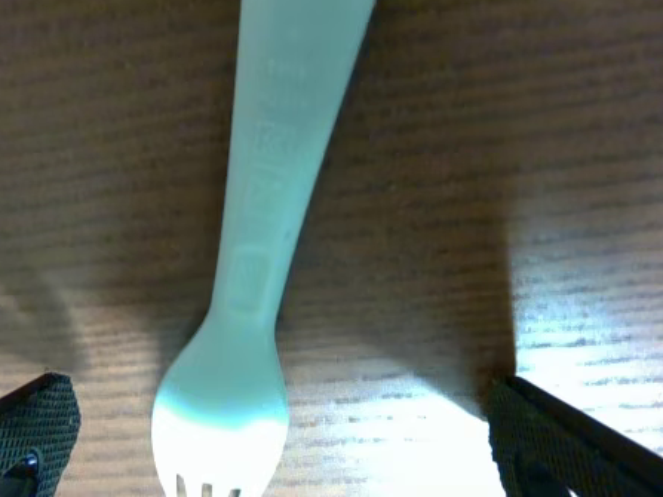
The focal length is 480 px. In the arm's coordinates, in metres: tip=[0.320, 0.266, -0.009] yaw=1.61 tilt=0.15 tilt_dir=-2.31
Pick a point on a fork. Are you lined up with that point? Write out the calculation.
Fork: at (220, 408)
Spot straight below the gripper: (273, 401)
Error right in the image ≈ -0.009 m
Error up in the image ≈ 0.002 m
Image right, in the arm's axes = (cos(yaw), sin(yaw)) = (cos(1.61), sin(1.61)) = (-0.039, 0.999)
Image up, in the arm's axes = (-sin(yaw), cos(yaw)) = (-0.999, -0.039)
Move = error right × image right + error up × image up = -0.009 × (-0.039, 0.999) + 0.002 × (-0.999, -0.039) = (-0.002, -0.009) m
Target = tip + move = (0.320, 0.266) + (-0.002, -0.009) = (0.318, 0.257) m
Length of the move = √((-0.002)² + (-0.009)²) = 0.009 m
Lined up (within 0.02 m)? 0.009 < 0.02, so yes
